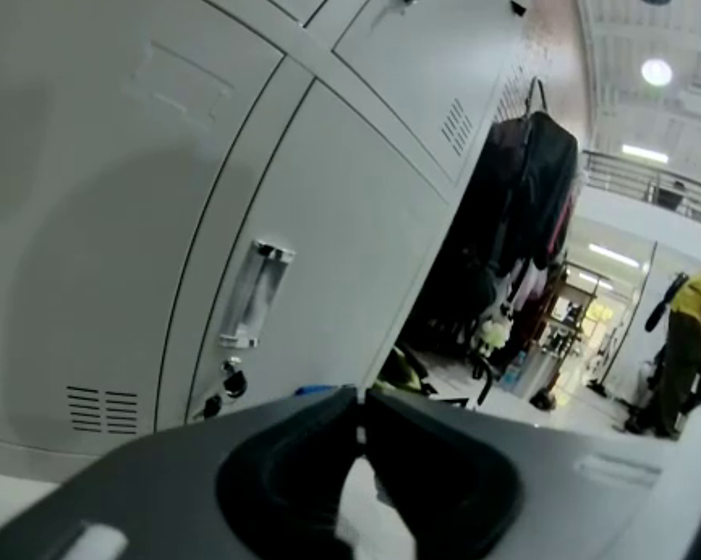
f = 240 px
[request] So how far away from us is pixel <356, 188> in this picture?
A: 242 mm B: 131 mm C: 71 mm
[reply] A: 242 mm
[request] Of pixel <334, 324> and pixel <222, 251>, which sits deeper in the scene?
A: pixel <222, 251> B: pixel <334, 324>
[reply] B: pixel <334, 324>
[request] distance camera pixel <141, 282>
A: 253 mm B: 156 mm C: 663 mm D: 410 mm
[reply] B: 156 mm
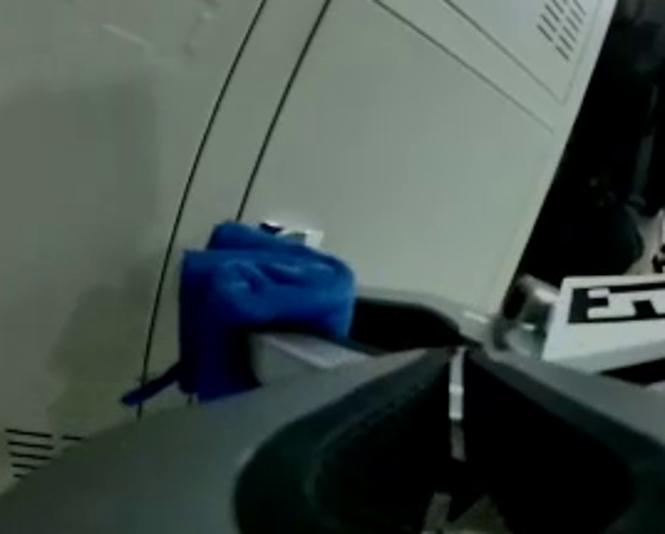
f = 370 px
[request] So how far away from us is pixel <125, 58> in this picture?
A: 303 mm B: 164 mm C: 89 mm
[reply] B: 164 mm
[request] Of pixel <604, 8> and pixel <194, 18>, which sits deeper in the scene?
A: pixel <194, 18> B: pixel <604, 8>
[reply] B: pixel <604, 8>
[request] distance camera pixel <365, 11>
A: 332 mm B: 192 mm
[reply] B: 192 mm
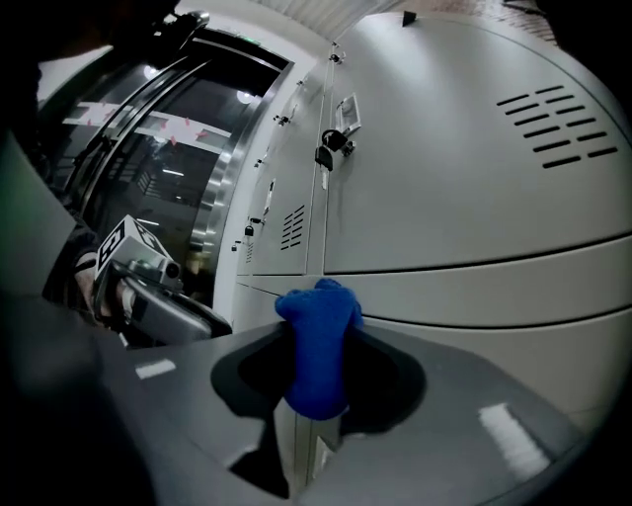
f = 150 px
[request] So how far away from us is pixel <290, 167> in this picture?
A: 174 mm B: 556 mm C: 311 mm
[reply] C: 311 mm
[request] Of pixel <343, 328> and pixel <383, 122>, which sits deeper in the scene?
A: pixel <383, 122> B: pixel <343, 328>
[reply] A: pixel <383, 122>
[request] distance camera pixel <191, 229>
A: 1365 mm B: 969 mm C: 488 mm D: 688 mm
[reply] D: 688 mm
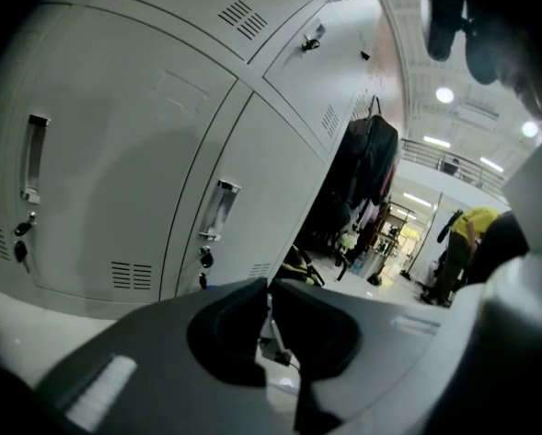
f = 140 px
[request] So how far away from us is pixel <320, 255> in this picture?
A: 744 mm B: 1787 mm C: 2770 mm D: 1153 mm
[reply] D: 1153 mm
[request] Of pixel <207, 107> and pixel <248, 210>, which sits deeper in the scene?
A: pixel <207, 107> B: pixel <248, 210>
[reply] B: pixel <248, 210>
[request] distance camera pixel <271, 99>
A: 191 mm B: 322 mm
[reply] A: 191 mm
